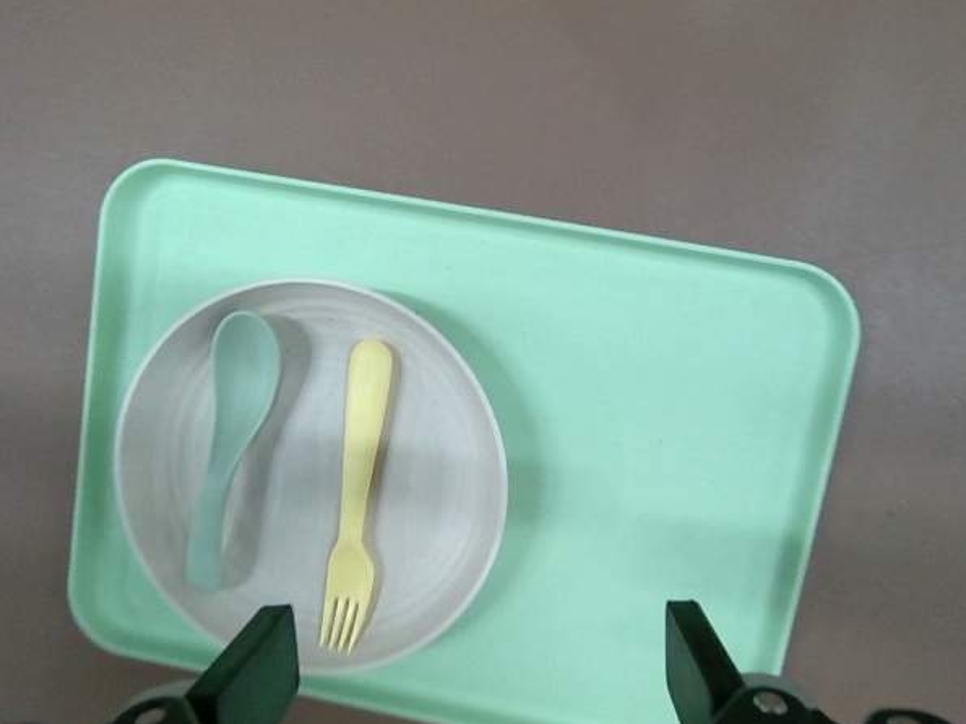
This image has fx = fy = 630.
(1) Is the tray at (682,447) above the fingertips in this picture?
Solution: yes
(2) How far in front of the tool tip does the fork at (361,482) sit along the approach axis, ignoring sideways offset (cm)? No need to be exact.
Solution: 16 cm
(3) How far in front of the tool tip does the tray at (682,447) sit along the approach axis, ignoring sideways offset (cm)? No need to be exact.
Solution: 15 cm
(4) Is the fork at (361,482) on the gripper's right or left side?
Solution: left
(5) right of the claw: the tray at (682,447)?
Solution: yes
